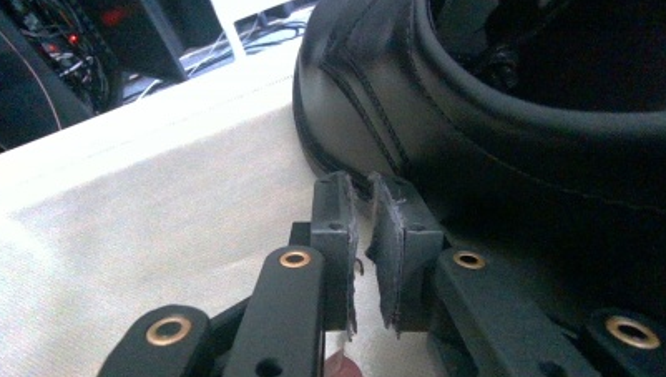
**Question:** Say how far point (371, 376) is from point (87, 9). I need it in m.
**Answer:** ~2.198 m

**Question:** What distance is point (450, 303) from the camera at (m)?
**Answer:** ~0.066 m

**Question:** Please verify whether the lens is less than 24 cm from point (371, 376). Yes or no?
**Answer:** Yes

